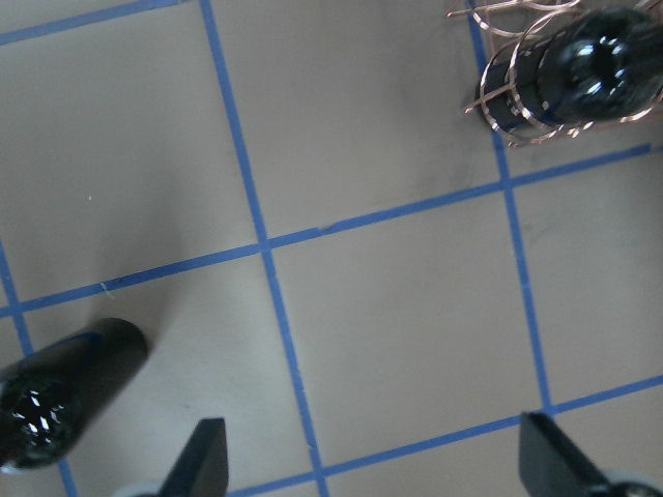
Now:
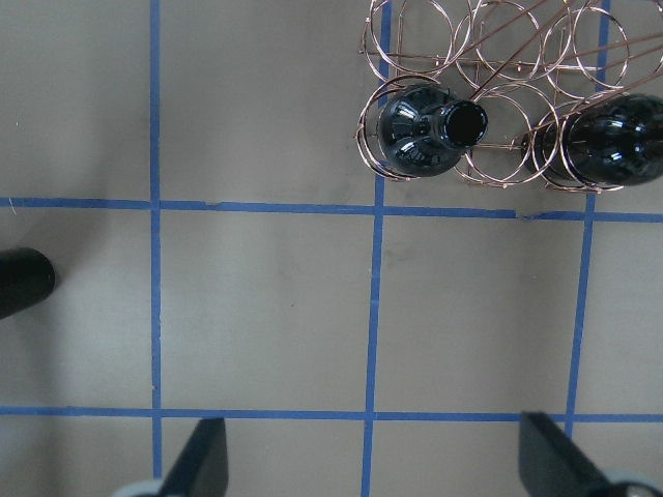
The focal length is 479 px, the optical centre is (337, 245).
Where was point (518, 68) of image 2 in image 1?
out of view
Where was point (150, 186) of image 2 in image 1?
[254, 227]
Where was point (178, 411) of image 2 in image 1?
[343, 465]
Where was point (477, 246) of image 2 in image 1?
[619, 195]
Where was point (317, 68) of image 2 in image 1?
[403, 47]
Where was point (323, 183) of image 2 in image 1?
[440, 171]
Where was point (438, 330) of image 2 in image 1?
[601, 297]
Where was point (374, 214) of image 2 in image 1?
[502, 190]
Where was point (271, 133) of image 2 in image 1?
[371, 131]
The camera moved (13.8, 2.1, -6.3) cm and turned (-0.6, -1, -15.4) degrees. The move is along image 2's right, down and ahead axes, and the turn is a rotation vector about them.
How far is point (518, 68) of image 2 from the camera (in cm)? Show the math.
Same point in image 1: out of view, so can't triangulate
Depth by eye ≈ 51.2 cm
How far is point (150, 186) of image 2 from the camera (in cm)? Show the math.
Same point in image 1: (254, 227)
Lens distortion: small
Corrected for the turn = (254, 227) rotated by (0.6, 1, 15.4) degrees = (271, 202)
Parallax in x = 271 - 150 = 121 px
Pixels from centre = 271 - 337 = -66 px
Depth = (focal length * move right - pixels from centre * move ahead) / parallax = (479 * 13.8 - (-66) * (-6.3)) / 121 = (6610.2 - 415.8) / 121 = 6194.4 / 121 = 51.2 cm
